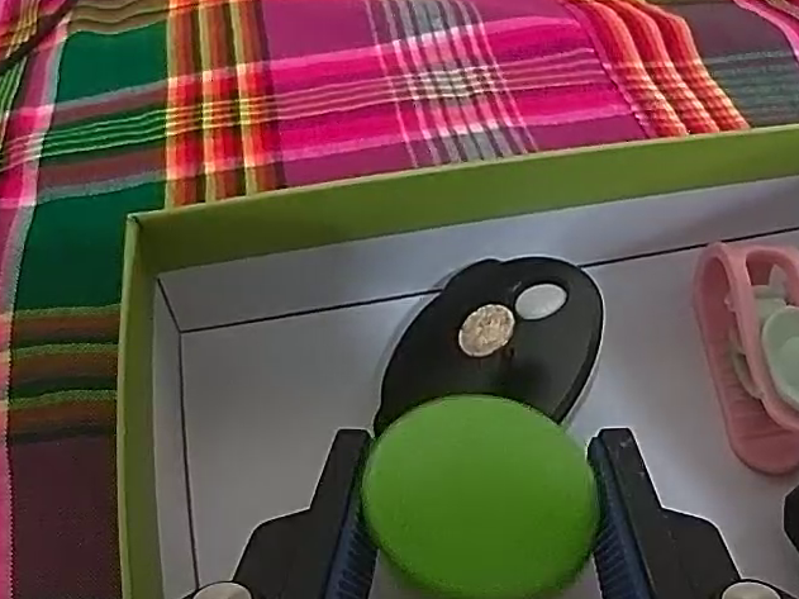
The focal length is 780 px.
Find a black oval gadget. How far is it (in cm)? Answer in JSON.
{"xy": [507, 328], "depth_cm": 13.2}
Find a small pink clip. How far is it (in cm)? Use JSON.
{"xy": [724, 276], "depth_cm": 15.1}
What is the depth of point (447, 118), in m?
0.203
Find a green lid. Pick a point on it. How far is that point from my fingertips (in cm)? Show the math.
Where the fingertips would meet: at (480, 458), depth ≈ 13.1 cm
Green lid: at (479, 493), depth ≈ 10.0 cm
Ahead = object depth − fingertip depth = 10.0 − 13.1 = -3.1 cm
Right of the fingertips ≈ 0.0 cm
Down from the fingertips ≈ -0.3 cm
Distance = √(ahead² + right² + down²) = √((-3.1)² + 0.0² + (-0.3)²) = 3.1 cm
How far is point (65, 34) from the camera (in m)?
0.221
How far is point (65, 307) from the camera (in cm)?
15.3
